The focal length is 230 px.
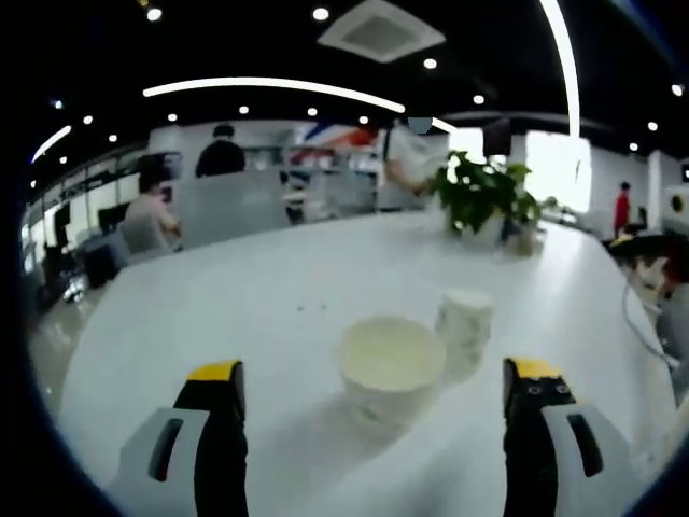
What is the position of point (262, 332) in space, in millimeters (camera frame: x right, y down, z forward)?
(-140, 90, 274)

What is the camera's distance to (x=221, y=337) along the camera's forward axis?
251 millimetres

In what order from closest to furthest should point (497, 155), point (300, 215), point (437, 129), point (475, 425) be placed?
point (475, 425) → point (497, 155) → point (300, 215) → point (437, 129)

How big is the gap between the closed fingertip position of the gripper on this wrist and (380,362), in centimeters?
1.8

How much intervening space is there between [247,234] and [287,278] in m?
0.514

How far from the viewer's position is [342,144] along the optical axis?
529.0 centimetres

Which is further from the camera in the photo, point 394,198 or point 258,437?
point 394,198

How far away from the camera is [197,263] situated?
1.686 ft

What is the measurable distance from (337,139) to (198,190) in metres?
5.376

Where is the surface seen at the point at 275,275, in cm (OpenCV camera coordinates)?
(-19.0, 2.1, 44.8)

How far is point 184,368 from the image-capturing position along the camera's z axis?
0.186 m

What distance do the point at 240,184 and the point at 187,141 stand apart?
433.6 centimetres

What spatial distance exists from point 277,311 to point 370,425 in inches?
9.18

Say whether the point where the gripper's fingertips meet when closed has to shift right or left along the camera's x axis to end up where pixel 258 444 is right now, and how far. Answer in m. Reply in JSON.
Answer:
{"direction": "left", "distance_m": 0.086}

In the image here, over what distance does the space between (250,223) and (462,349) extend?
865 mm

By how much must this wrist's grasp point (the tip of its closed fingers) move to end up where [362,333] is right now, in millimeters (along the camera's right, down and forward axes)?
(-1, -1, 36)

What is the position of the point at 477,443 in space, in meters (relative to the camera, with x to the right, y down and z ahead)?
(0.091, 0.147, 0.130)

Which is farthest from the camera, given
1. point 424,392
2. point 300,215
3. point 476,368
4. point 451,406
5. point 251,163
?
point 251,163

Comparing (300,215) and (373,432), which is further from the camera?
(300,215)

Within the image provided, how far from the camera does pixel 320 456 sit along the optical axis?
12.8cm

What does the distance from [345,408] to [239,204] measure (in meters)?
0.852

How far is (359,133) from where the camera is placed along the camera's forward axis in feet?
17.881

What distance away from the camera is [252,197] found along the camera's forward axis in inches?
31.84

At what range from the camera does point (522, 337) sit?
25.3cm

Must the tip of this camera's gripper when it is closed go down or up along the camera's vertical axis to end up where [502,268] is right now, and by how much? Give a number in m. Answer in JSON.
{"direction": "up", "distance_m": 0.041}

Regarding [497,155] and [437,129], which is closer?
[497,155]

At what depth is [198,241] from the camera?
0.673 metres
